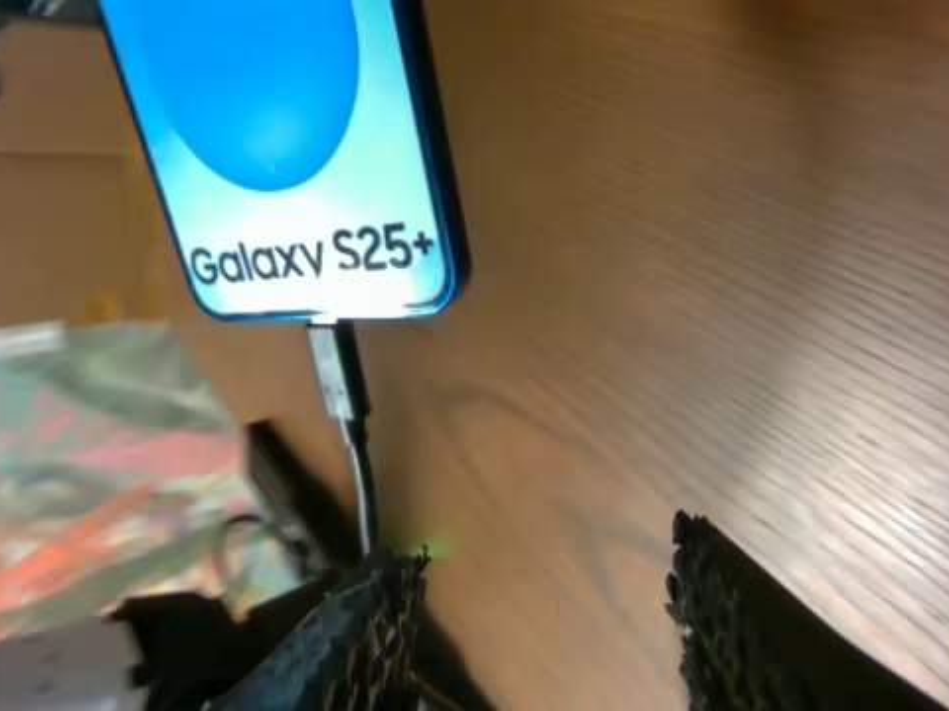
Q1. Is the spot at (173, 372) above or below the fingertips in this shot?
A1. above

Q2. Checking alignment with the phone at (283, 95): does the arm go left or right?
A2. left

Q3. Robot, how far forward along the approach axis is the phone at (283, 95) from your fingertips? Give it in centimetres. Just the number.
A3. 5.5

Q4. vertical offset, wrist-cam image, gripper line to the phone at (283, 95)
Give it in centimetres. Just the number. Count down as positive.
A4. -6.5

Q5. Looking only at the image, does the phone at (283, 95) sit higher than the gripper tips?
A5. yes

